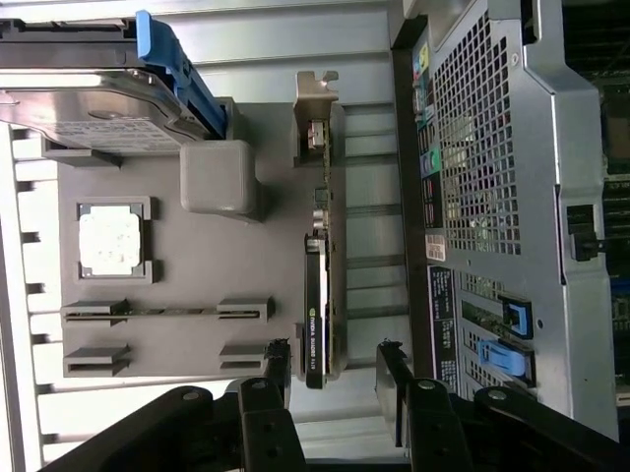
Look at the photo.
The spot at column 86, row 120 and the spot at column 212, row 219: which is further from the camera? spot at column 212, row 219
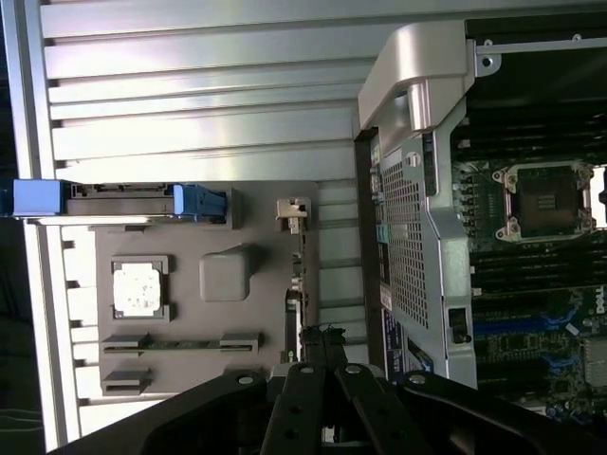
The spot at column 531, row 49 and the spot at column 209, row 202: which is further from the camera? spot at column 209, row 202
